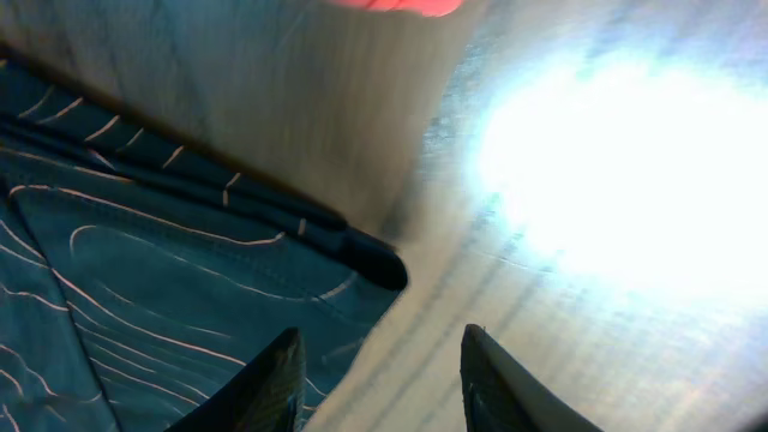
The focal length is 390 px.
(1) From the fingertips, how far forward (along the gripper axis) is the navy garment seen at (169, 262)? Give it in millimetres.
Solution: 34 mm
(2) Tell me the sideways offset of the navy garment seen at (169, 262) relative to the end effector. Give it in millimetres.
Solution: left: 68 mm
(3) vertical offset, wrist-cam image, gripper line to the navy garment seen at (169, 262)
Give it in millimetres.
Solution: up: 5 mm
